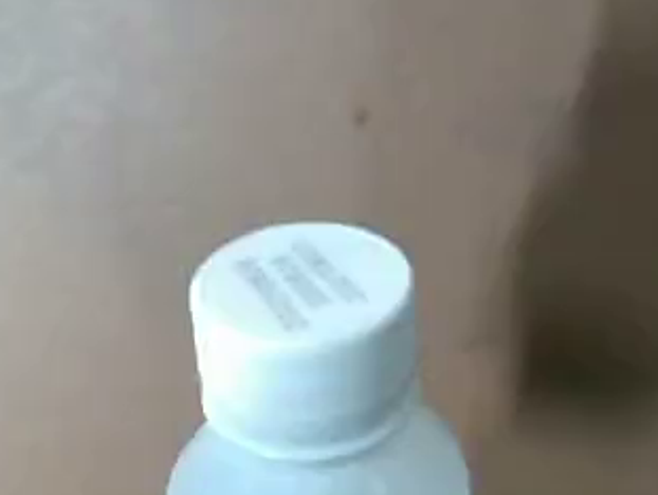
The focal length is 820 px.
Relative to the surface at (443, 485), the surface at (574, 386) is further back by 0.078 m.
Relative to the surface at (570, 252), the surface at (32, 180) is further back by 0.028 m.
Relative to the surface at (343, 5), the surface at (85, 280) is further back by 0.057 m.
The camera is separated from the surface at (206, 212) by 0.188 m.
